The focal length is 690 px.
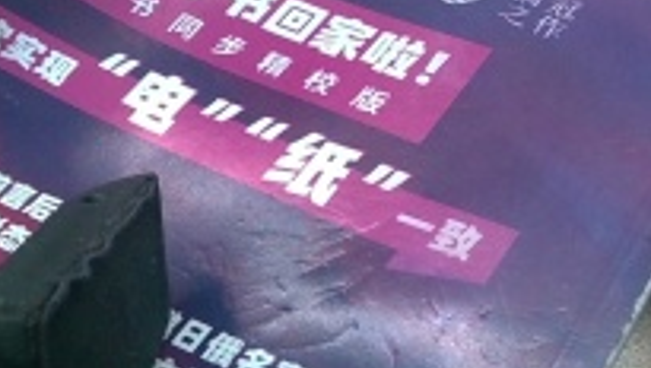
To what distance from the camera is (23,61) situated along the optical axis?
130mm

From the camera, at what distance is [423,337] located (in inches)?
3.76

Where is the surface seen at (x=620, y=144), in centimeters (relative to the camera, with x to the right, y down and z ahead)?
(4.6, -0.6, 10.6)

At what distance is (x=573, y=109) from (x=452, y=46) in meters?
0.024

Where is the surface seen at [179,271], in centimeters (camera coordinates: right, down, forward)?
(-2.2, 1.3, 10.6)

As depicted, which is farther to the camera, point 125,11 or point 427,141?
point 125,11

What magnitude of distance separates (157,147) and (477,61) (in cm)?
5.7

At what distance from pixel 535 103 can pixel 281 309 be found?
5.3 cm

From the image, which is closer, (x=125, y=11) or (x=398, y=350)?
(x=398, y=350)

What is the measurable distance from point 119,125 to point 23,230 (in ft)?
0.076

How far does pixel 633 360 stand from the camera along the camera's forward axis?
98 millimetres

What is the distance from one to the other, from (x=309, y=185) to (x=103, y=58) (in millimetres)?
49

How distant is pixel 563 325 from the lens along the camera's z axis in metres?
0.093

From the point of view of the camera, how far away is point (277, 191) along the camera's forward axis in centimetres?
11.1

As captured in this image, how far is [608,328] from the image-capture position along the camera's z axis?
92 millimetres

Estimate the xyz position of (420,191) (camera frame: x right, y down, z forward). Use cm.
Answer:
(1.5, 0.1, 10.7)

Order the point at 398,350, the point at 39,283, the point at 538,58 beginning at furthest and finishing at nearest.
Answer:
the point at 538,58
the point at 398,350
the point at 39,283

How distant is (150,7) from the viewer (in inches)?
5.28

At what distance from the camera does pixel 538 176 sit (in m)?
0.105

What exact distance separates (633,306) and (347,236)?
4.2 centimetres

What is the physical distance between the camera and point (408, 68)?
0.119 meters

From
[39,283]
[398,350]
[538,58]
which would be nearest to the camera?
[39,283]
